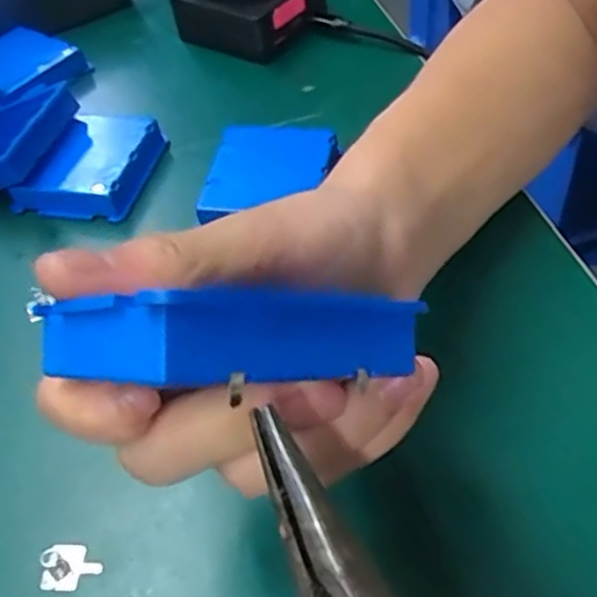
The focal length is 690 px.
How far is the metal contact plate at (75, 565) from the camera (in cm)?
23.5
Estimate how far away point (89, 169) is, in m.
0.36
